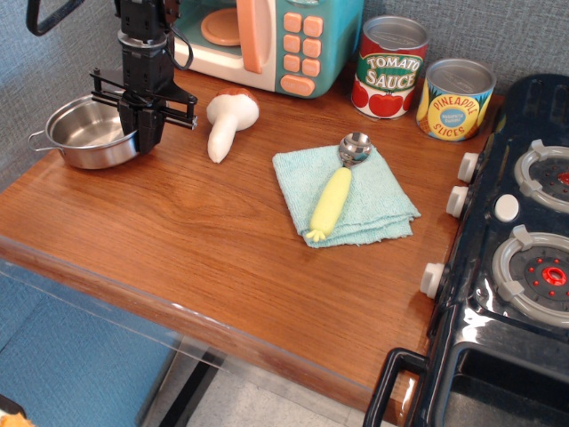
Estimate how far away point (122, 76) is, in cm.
49.0
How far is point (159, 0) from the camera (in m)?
0.437
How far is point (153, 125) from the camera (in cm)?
49.0
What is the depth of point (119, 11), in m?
0.445
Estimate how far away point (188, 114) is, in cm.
48.5
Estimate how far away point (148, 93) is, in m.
0.475
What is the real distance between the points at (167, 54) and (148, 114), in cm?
5.5
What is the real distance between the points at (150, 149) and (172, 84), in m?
0.065
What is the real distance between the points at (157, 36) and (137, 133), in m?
0.102
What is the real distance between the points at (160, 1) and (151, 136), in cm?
11.9
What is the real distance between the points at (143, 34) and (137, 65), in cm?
2.9
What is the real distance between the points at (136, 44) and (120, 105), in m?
0.067
